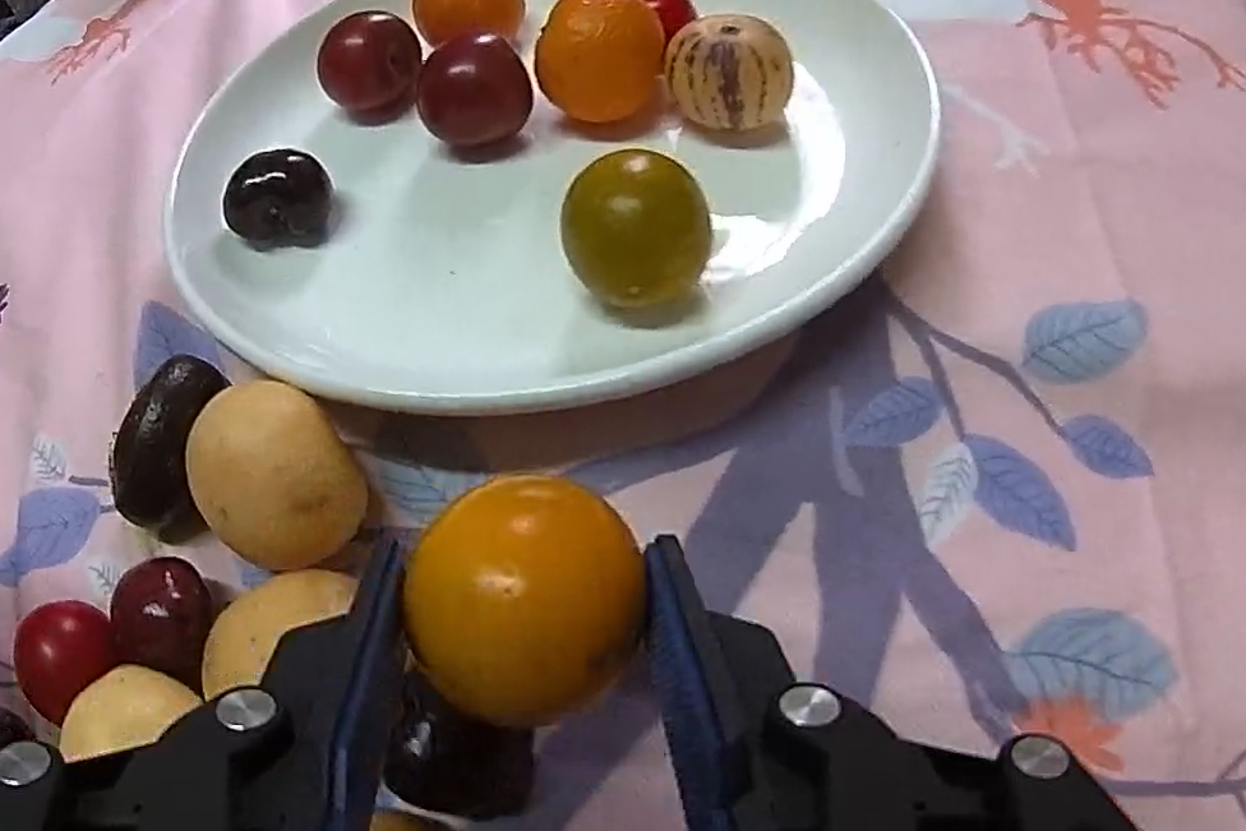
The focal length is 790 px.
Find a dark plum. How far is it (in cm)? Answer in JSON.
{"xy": [277, 195], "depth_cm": 23.2}
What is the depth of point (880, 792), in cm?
6.0
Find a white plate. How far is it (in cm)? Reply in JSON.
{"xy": [862, 244], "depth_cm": 16.9}
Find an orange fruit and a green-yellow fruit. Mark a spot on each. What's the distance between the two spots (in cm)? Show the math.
Orange fruit: pixel (526, 598), depth ≈ 10.3 cm
Green-yellow fruit: pixel (635, 227), depth ≈ 18.4 cm
Offset across the image ≈ 6.8 cm
Depth offset = 18.4 - 10.3 = 8.1 cm
Distance = √(offset across the image² + depth offset²) = √(6.8² + 8.1²) = 10.6 cm
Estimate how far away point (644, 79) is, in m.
0.24
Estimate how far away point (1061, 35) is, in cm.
24.8
